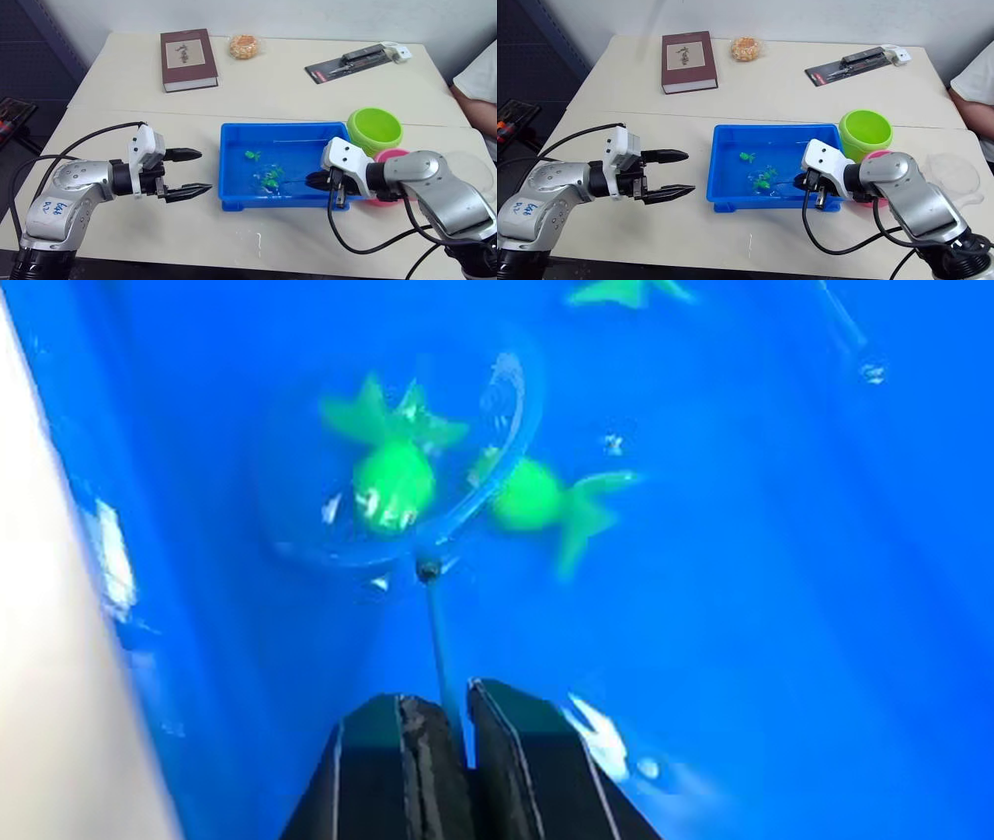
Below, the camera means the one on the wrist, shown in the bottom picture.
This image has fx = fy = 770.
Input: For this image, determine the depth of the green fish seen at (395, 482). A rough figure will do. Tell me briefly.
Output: Along the camera's viewing axis, the green fish seen at (395, 482) is 0.17 m out.
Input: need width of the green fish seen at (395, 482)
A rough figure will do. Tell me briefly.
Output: The real-world width of the green fish seen at (395, 482) is close to 0.02 m.
